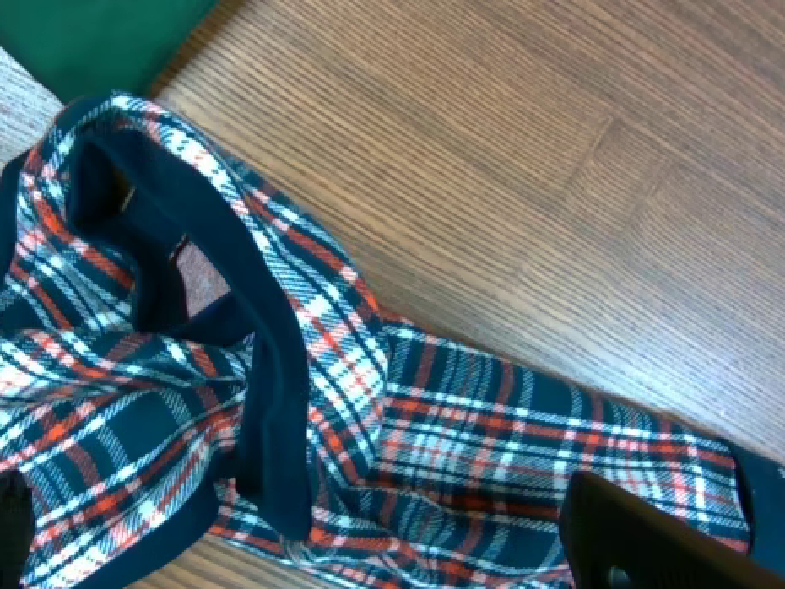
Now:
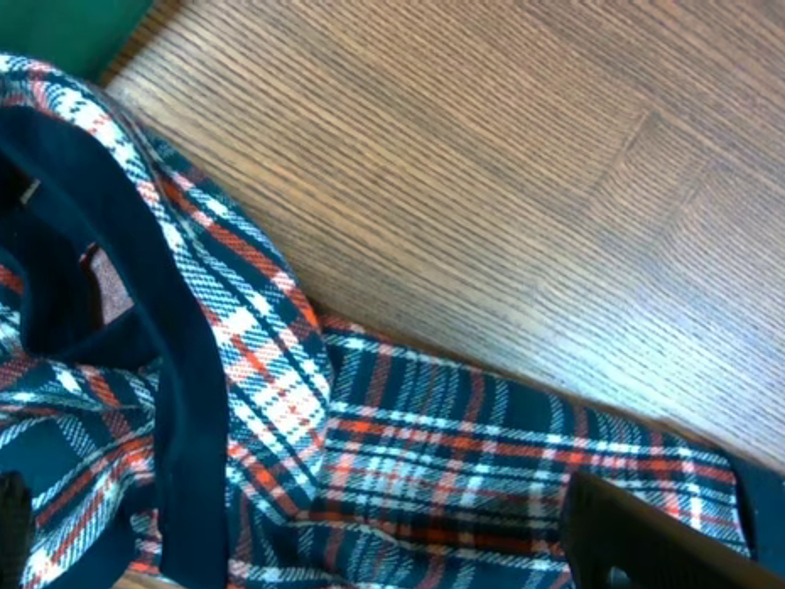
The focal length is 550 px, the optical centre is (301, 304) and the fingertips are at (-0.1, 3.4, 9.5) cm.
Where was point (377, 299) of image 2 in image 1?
[381, 278]
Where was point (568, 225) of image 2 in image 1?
[546, 214]
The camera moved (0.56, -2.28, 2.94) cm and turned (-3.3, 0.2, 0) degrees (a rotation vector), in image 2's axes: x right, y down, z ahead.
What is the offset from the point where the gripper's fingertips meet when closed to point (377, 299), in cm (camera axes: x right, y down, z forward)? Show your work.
Match in image 1: (381, 278)
Lens distortion: small
Without the rotation = (381, 278) rotated by (3.3, -0.2, 0) degrees = (379, 246)
Parallax in y = 246 - 299 = -53 px
Pixels from centre = 246 - 304 = -58 px
Depth = (focal length * move down - pixels from centre * move ahead) / parallax = (550 * (-2.28) - (-58) * 2.94) / (-53) = (-1254 - (-170.52)) / (-53) = -1083.48 / (-53) = 20.4 cm
Right of the camera = (x - centre x) * depth / focal length = (377 - 301) * 20.4 / 550 = 2.8 cm
Down from the camera = (y - centre y) * depth / focal length = (299 - 304) * 20.4 / 550 = -0.2 cm
Offset = (right, down, depth) - fingertips = (2.8, -0.2, 20.4) - (-0.1, 3.4, 9.5) = (2.9, -3.6, 10.9) cm
Between the fingers? no
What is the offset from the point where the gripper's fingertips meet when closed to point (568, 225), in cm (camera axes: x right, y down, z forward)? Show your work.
Match in image 1: (546, 214)
Lens distortion: small
Without the rotation = (546, 214) rotated by (3.3, -0.2, 0) degrees = (546, 181)
Parallax in y = 181 - 225 = -44 px
Pixels from centre = 181 - 304 = -123 px
Depth = (focal length * move down - pixels from centre * move ahead) / parallax = (550 * (-2.28) - (-123) * 2.94) / (-44) = (-1254 - (-361.62)) / (-44) = -892.38 / (-44) = 20.3 cm
Right of the camera = (x - centre x) * depth / focal length = (568 - 301) * 20.3 / 550 = 9.9 cm
Down from the camera = (y - centre y) * depth / focal length = (225 - 304) * 20.3 / 550 = -2.9 cm
Offset = (right, down, depth) - fingertips = (9.9, -2.9, 20.3) - (-0.1, 3.4, 9.5) = (10.0, -6.3, 10.8) cm
Between the fingers? no
